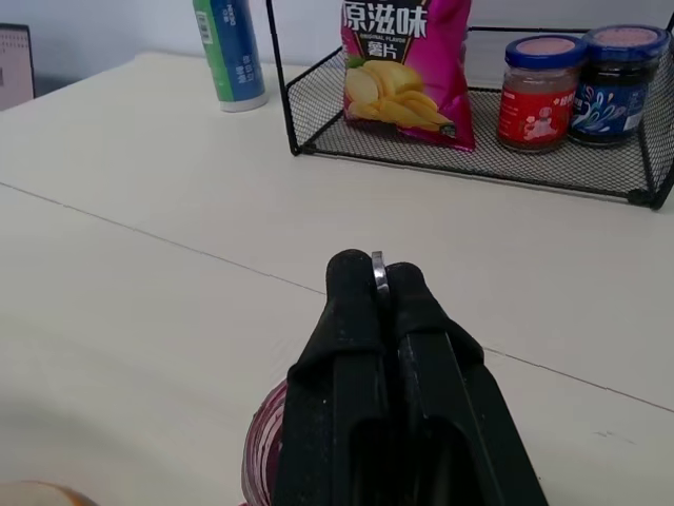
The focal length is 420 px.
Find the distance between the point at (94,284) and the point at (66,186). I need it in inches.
6.7
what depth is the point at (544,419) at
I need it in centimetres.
18.5
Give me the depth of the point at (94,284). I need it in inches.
11.2
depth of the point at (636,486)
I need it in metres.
0.162
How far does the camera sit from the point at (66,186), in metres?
0.399
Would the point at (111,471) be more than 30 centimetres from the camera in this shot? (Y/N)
N
